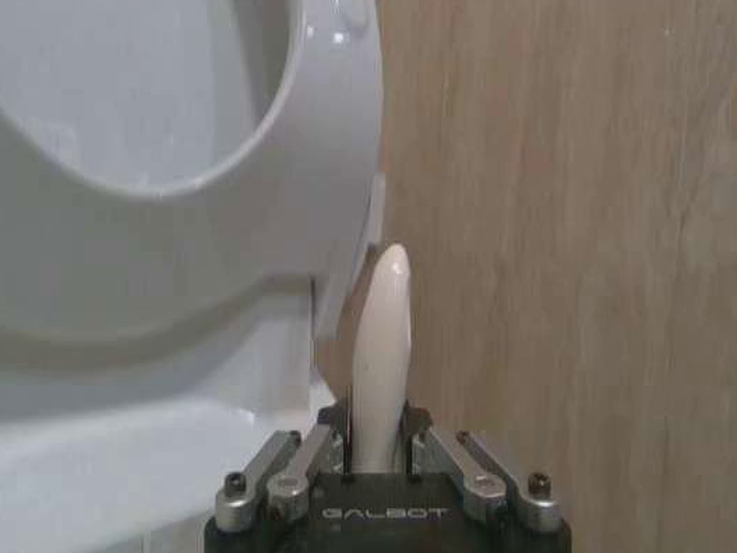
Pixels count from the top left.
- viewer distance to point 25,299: 8.2 in
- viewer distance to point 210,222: 9.9 in
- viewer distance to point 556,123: 21.9 in
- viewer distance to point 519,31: 23.2 in
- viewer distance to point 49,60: 10.6 in
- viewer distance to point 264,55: 13.3 in
